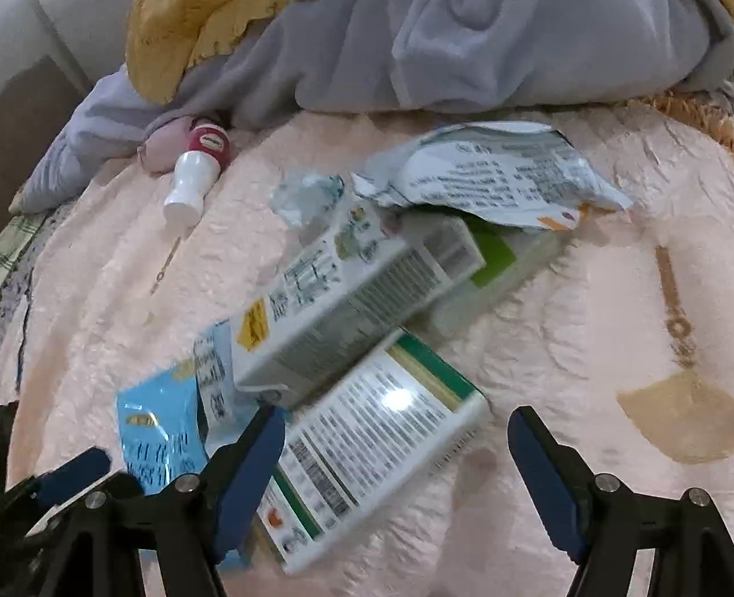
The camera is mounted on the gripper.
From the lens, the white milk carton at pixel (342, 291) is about 13.2 cm away.
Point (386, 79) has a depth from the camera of 22.5 cm.
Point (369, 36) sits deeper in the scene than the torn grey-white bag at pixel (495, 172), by 6.5 cm.
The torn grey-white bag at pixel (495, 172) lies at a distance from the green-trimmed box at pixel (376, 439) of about 11.9 cm.
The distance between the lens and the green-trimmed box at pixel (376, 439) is 11.9 cm.
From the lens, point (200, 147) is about 29.7 cm away.
